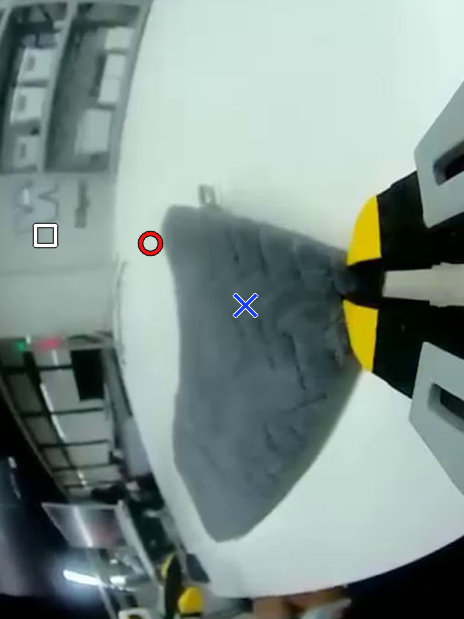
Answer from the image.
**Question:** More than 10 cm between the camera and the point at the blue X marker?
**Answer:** yes

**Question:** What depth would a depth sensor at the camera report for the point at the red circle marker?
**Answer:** 48.7 cm

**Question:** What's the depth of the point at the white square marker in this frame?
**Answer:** 223.7 cm

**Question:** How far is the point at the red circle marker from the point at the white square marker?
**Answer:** 248.4 cm

